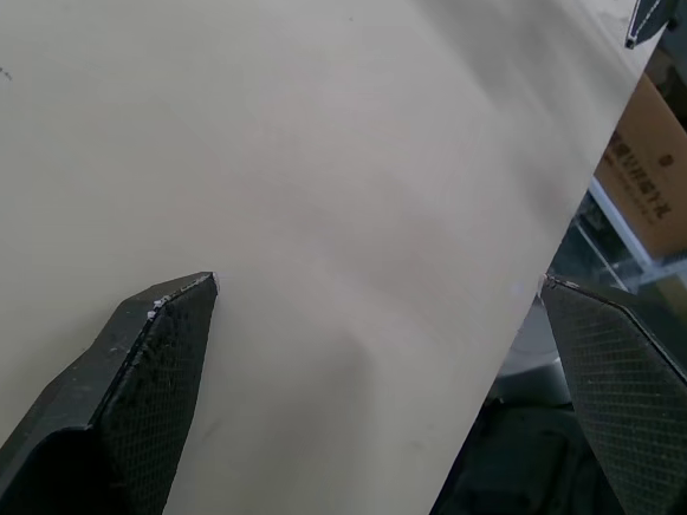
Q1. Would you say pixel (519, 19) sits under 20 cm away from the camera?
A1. No.

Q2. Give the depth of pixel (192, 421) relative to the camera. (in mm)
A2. Pixel (192, 421) appears at a camera distance of 83 mm.

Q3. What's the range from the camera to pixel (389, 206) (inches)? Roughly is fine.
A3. Along the camera's viewing axis, pixel (389, 206) is 5 in out.

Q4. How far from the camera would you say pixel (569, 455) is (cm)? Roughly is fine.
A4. From the lens, pixel (569, 455) is about 25 cm away.

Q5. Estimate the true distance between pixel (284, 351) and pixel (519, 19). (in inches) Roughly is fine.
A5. A string stretched from pixel (284, 351) to pixel (519, 19) would measure 9 in.

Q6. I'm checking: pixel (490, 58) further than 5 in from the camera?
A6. Yes.

